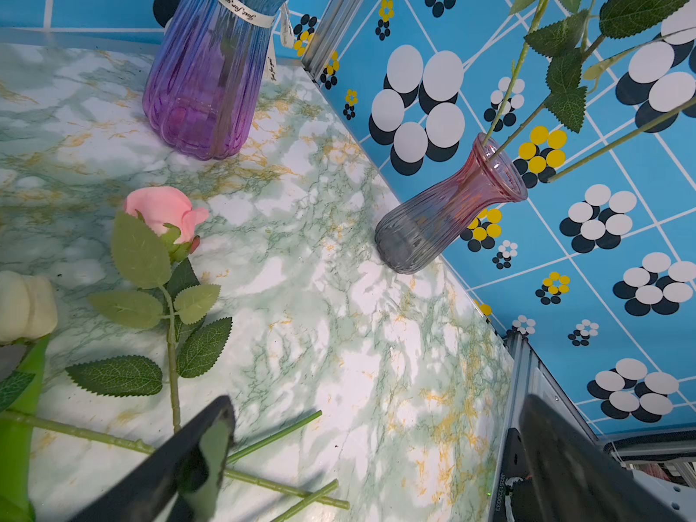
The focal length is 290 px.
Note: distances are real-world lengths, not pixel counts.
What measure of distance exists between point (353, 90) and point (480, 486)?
0.71m

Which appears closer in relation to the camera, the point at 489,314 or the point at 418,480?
the point at 418,480

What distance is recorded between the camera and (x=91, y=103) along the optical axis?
32.4cm

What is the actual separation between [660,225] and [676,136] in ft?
0.42

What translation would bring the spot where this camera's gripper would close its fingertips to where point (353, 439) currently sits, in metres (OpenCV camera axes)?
(-0.001, 0.134, 0.227)

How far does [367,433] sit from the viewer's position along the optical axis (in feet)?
1.11

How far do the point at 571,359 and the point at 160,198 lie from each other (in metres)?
0.77

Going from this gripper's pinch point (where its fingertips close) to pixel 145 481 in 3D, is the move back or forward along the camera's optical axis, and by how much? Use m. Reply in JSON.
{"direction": "back", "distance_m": 0.030}

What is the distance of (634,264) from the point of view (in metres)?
0.47

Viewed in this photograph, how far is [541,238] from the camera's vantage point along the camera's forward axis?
0.54 m

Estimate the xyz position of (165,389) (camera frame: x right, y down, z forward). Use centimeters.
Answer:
(-14.8, 9.7, 25.8)

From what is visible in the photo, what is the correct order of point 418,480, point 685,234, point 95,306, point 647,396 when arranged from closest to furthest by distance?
point 95,306 < point 418,480 < point 685,234 < point 647,396

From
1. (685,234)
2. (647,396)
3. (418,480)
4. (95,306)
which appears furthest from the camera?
(647,396)

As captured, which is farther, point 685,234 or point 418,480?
point 685,234

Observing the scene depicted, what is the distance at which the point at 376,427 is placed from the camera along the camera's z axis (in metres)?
0.34

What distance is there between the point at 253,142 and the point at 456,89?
0.38 meters

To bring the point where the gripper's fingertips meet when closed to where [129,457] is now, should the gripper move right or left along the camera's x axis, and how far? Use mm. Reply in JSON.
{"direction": "left", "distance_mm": 162}

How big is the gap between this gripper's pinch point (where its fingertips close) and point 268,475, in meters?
0.23

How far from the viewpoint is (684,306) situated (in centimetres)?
45.3

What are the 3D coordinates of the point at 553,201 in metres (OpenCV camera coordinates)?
(0.377, -0.102, 0.502)

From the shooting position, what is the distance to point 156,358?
0.26m

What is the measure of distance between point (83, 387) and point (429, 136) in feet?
1.96

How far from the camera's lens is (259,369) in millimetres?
304

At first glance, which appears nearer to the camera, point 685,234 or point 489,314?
point 685,234

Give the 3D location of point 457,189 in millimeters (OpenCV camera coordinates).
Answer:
(146, -89, 371)

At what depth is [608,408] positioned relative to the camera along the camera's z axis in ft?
1.96

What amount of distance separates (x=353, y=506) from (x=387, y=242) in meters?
0.30
